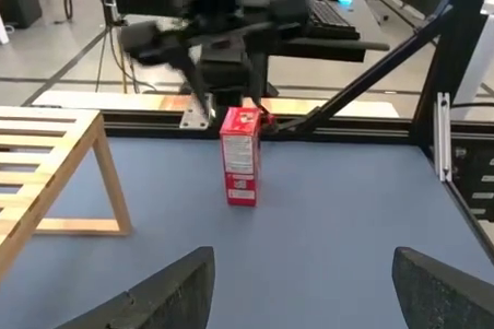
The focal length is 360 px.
In 3D, how far are the fingertips from the red box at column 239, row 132? Reply in plain English.
=> The distance from the fingertips to the red box is 342mm.
